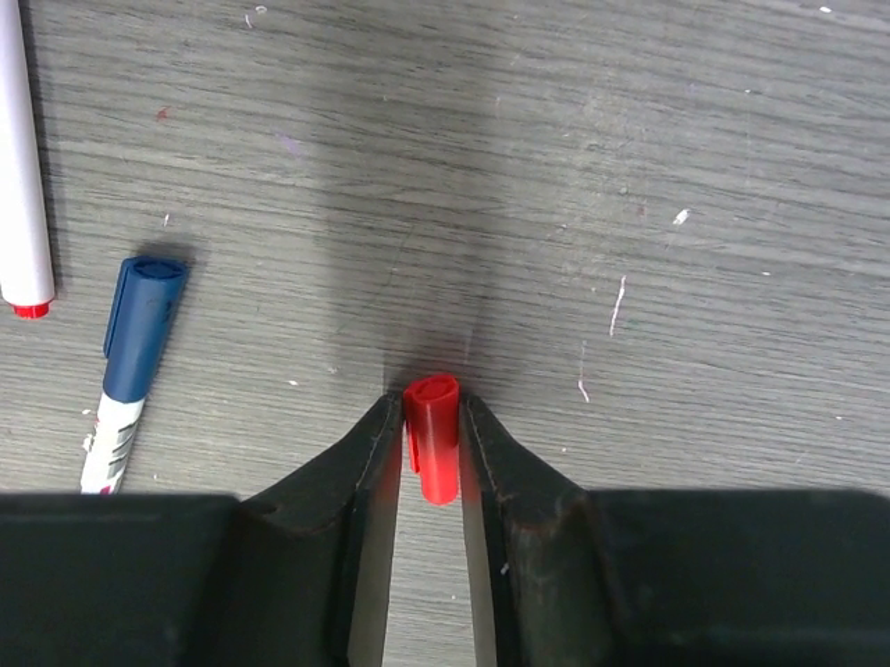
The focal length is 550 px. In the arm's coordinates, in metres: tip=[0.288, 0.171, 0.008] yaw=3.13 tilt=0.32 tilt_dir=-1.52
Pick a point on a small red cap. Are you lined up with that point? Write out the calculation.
Small red cap: at (25, 311)
Where the gripper would land: (429, 405)
Offset right in the image ≈ -0.094 m
Offset up in the image ≈ 0.033 m
Image right, in the arm's axes = (cos(yaw), sin(yaw)) = (cos(3.13), sin(3.13)) = (-1.000, 0.012)
Image up, in the arm's axes = (-sin(yaw), cos(yaw)) = (-0.012, -1.000)
Move = offset right × image right + offset up × image up = -0.094 × (-1.000, 0.012) + 0.033 × (-0.012, -1.000) = (0.094, -0.034) m
Goal = tip + move = (0.288, 0.171) + (0.094, -0.034) = (0.382, 0.137) m
Distance to move = √(0.094² + (-0.034)²) = 0.100 m
Lined up (within 0.02 m)? 0.100 ≥ 0.02, so no
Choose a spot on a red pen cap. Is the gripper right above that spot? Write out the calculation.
Red pen cap: at (431, 396)
Where the gripper would land: (429, 405)
Offset right in the image ≈ 0.001 m
Offset up in the image ≈ 0.009 m
Image right, in the arm's axes = (cos(yaw), sin(yaw)) = (cos(3.13), sin(3.13)) = (-1.000, 0.012)
Image up, in the arm's axes = (-sin(yaw), cos(yaw)) = (-0.012, -1.000)
Move = offset right × image right + offset up × image up = 0.001 × (-1.000, 0.012) + 0.009 × (-0.012, -1.000) = (-0.001, -0.009) m
Goal = tip + move = (0.288, 0.171) + (-0.001, -0.009) = (0.287, 0.162) m
Distance to move = √((-0.001)² + (-0.009)²) = 0.009 m
Lined up (within 0.02 m)? 0.009 < 0.02, so yes
